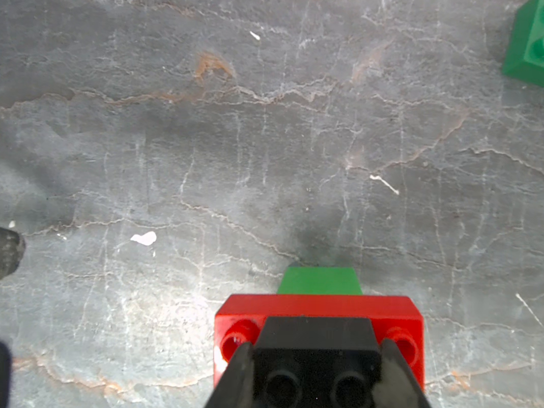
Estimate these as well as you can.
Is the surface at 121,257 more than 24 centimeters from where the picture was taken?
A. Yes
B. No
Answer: B
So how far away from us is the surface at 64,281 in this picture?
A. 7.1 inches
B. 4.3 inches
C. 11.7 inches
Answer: A
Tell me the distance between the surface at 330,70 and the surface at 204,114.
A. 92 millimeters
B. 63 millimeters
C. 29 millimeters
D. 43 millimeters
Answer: B
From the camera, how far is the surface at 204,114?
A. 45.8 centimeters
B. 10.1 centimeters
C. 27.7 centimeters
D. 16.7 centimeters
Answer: D
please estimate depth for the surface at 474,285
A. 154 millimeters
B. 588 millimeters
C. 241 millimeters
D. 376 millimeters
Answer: A
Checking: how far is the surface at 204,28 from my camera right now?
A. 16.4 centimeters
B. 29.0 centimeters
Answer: A
